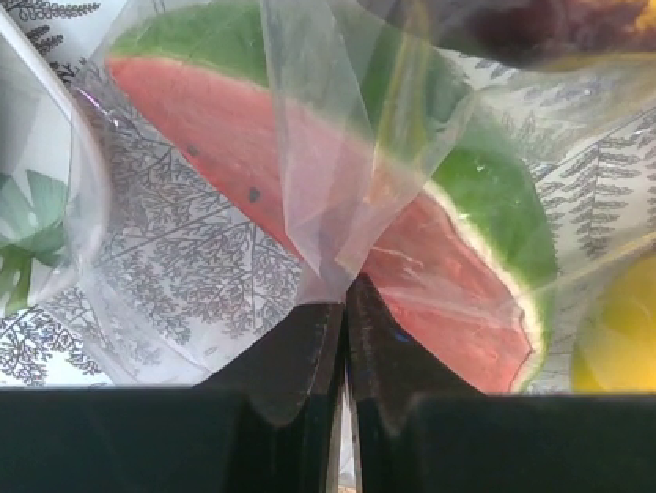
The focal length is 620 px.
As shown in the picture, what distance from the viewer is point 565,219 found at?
17.2 cm

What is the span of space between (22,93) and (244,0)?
5.8cm

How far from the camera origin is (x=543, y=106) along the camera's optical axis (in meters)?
0.14

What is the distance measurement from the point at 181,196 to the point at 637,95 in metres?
0.12

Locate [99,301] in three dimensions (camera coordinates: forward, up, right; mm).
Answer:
(193, -17, -70)

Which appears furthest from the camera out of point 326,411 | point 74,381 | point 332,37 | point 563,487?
point 74,381

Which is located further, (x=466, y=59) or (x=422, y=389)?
(x=466, y=59)

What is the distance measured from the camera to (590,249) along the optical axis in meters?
0.18

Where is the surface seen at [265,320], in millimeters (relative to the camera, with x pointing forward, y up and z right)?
(198, -23, -20)

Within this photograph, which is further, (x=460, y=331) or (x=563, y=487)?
(x=460, y=331)

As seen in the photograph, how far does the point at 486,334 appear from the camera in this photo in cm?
14.5

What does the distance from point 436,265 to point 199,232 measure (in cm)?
7.3

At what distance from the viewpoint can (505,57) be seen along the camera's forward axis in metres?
0.13

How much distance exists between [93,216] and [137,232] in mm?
27

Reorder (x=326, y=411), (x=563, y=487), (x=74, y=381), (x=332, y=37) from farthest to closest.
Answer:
1. (x=74, y=381)
2. (x=332, y=37)
3. (x=326, y=411)
4. (x=563, y=487)

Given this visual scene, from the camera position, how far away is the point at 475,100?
0.14 metres

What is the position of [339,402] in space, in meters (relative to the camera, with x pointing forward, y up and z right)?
(0.095, -0.024, 0.002)

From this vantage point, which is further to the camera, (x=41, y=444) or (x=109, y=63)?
(x=109, y=63)

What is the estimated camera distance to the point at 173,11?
0.14 m

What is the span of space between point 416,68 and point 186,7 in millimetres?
53

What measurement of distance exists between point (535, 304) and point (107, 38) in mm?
113

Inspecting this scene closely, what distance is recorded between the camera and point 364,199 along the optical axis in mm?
128

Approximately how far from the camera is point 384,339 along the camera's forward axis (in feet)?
0.33
